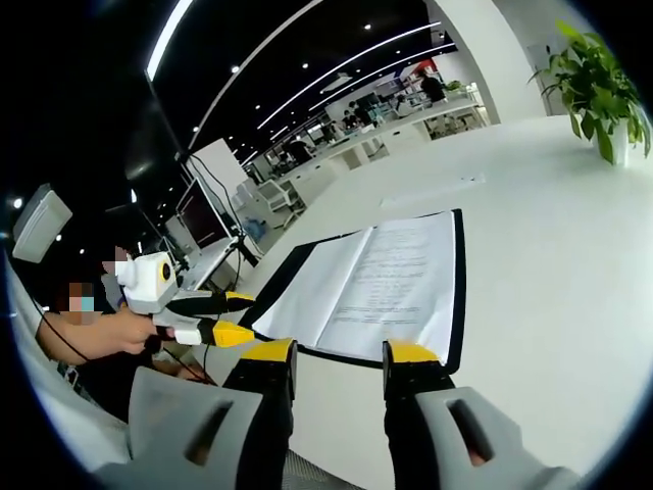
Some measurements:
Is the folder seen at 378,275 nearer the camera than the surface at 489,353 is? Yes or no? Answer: No
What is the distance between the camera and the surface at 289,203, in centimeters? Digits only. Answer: 326.3
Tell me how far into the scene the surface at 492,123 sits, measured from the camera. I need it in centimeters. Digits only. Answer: 186.9
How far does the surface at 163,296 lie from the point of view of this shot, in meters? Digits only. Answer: 0.201
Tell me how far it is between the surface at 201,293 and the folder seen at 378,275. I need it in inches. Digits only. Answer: 11.0
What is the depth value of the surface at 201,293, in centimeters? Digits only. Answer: 27.2
